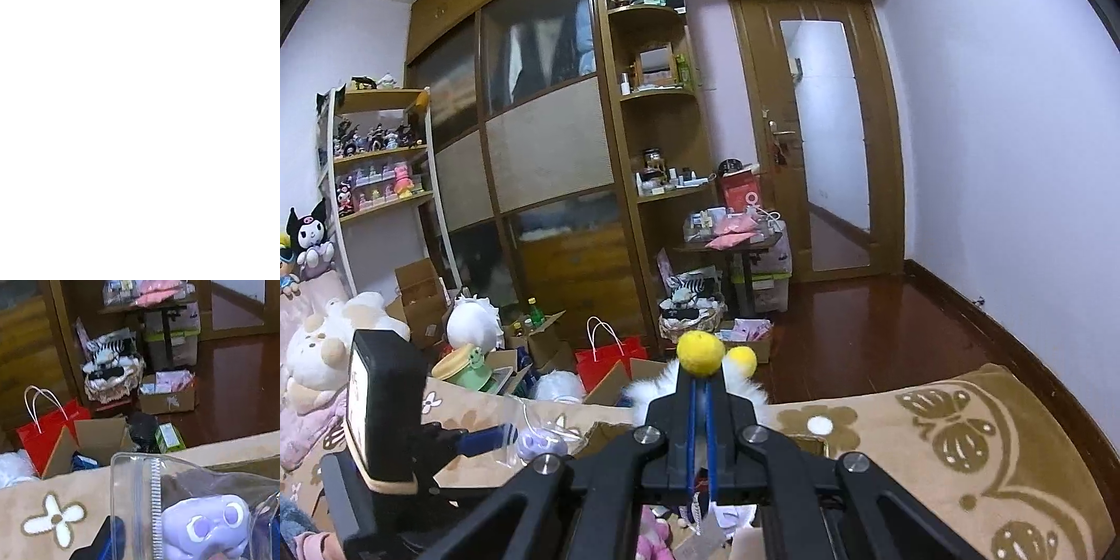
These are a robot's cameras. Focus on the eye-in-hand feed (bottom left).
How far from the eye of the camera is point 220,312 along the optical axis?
180.1 cm

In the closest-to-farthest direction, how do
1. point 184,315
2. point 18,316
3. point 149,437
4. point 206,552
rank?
point 206,552 < point 149,437 < point 18,316 < point 184,315

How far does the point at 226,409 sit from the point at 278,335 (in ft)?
3.543

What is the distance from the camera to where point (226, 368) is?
1.534 metres

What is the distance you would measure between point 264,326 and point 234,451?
70.62 inches

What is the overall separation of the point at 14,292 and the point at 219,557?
1318 mm

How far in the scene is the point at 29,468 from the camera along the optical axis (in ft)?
2.752

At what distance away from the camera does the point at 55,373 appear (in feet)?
4.195

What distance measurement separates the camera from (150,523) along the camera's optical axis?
106 millimetres

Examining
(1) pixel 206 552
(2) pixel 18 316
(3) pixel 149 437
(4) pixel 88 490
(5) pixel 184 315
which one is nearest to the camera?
(1) pixel 206 552

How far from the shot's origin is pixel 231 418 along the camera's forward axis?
1163 millimetres

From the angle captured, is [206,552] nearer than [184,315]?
Yes

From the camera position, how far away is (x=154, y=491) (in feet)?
0.368

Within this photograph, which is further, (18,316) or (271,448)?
(18,316)

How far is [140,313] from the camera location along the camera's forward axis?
138.9 centimetres

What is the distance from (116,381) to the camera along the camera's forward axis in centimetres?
114.4

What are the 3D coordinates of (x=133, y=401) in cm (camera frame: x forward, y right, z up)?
(120.4, -3.1, 7.7)

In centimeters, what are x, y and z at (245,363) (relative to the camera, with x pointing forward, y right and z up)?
(154.8, 60.0, 33.7)

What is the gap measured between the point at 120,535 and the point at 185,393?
3.570 ft

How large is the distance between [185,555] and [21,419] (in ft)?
4.686

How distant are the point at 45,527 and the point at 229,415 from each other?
39.53 inches

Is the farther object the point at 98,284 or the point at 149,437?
the point at 98,284

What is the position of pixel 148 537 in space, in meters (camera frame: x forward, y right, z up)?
(0.104, 0.002, -0.045)
